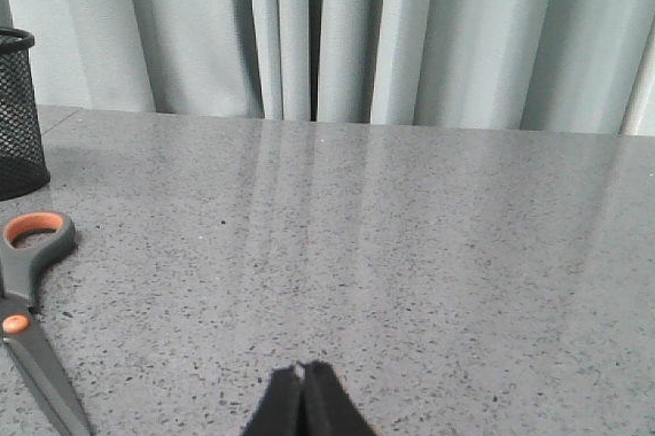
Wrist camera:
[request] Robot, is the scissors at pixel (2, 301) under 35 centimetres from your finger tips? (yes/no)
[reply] Yes.
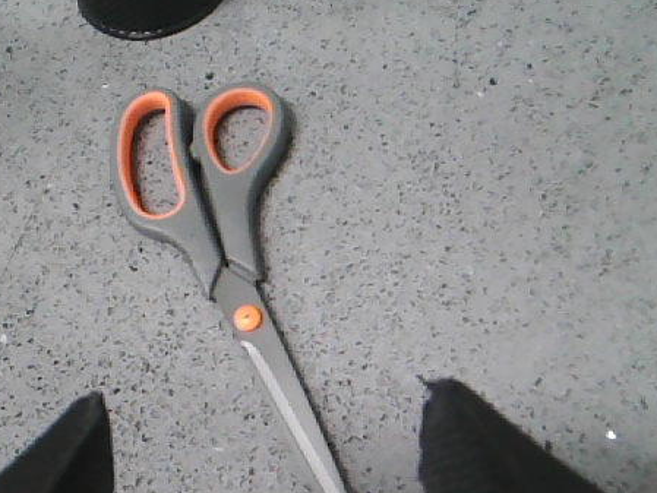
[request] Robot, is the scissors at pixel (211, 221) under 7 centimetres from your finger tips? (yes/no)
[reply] No.
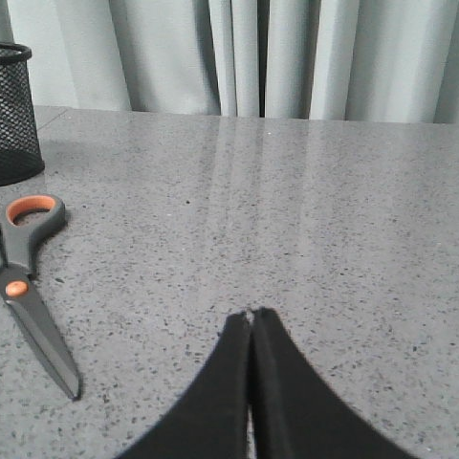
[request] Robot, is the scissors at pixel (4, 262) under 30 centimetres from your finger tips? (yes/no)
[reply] Yes.
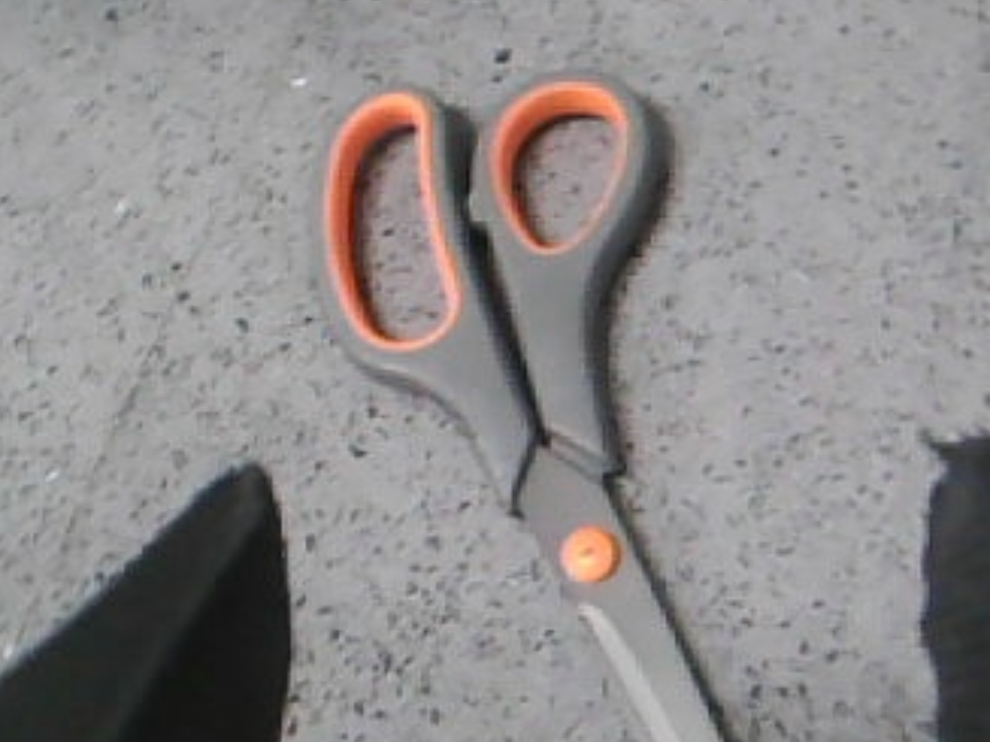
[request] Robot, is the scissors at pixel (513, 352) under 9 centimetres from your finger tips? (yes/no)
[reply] No.
